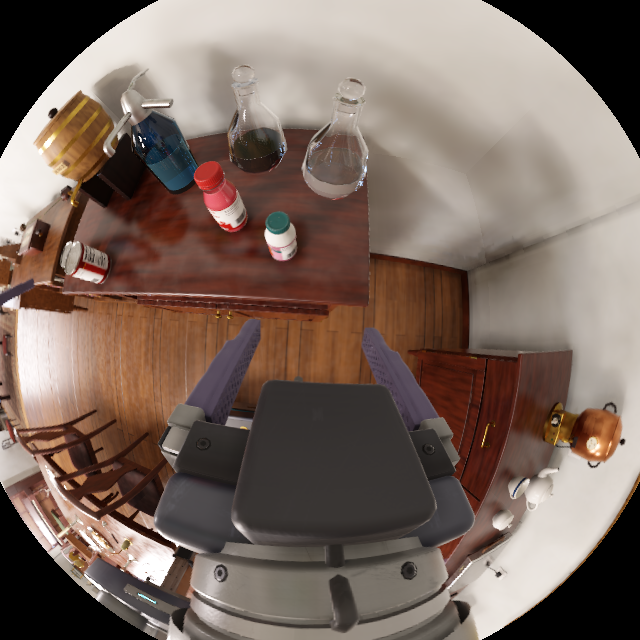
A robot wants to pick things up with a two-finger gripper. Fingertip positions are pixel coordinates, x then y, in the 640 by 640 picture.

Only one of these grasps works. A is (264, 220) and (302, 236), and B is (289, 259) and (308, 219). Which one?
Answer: A

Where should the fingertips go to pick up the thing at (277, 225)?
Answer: [[262, 225], [298, 240]]

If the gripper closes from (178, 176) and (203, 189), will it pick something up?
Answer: No

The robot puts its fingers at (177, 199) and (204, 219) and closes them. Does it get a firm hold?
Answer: No

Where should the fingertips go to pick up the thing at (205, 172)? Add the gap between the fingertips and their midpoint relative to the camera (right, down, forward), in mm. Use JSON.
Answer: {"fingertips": [[196, 197], [233, 175]], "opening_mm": 62, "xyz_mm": [-152, -193, 245]}

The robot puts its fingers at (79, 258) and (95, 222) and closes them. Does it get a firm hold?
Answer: No

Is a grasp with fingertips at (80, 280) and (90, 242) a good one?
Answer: Yes

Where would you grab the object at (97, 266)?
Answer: [[76, 280], [89, 242]]

